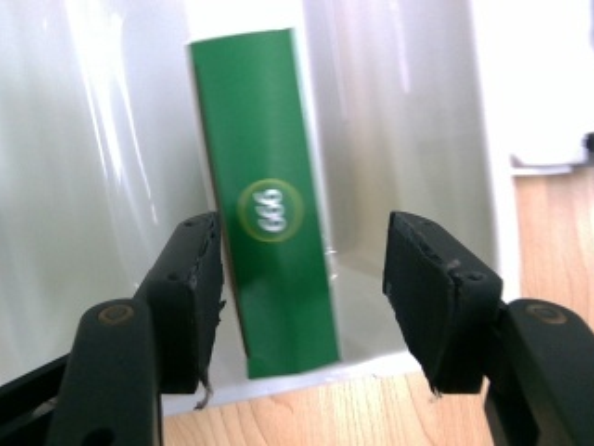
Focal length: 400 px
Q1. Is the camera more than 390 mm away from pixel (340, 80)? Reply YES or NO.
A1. NO

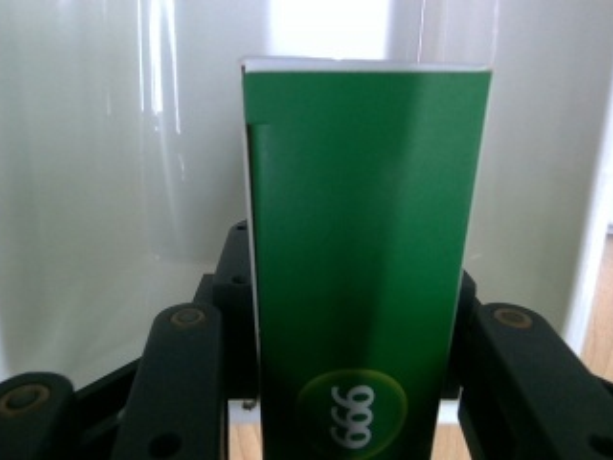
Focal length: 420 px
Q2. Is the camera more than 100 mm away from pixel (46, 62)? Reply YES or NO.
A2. YES

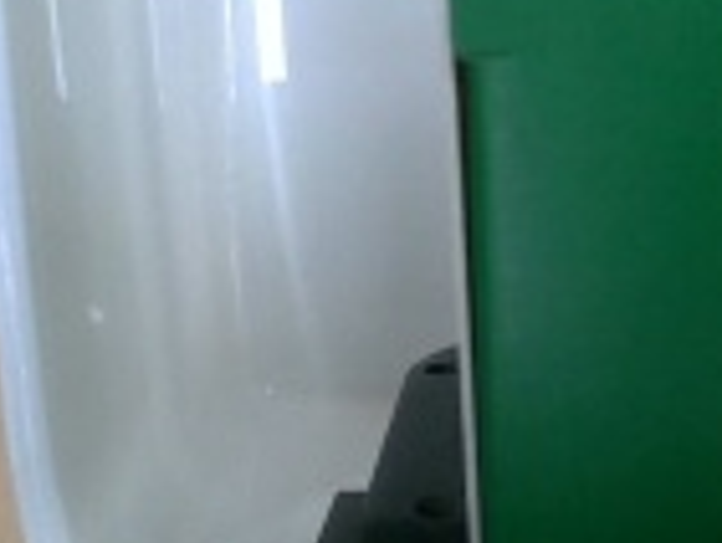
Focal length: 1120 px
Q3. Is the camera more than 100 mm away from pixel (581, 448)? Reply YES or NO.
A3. NO

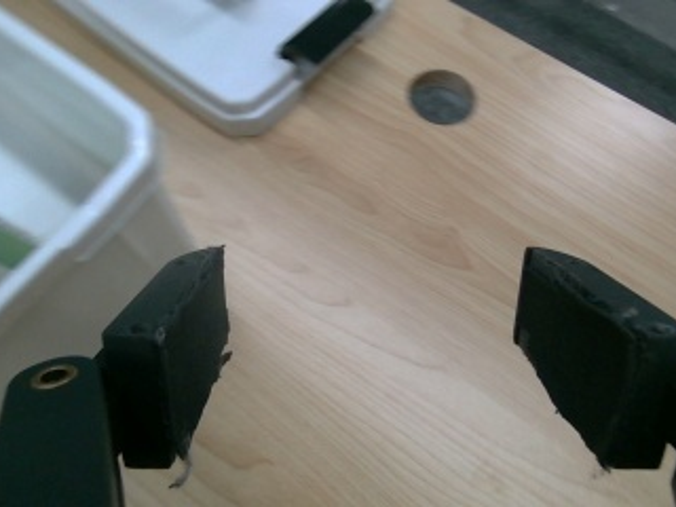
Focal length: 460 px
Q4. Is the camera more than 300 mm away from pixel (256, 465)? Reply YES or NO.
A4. NO

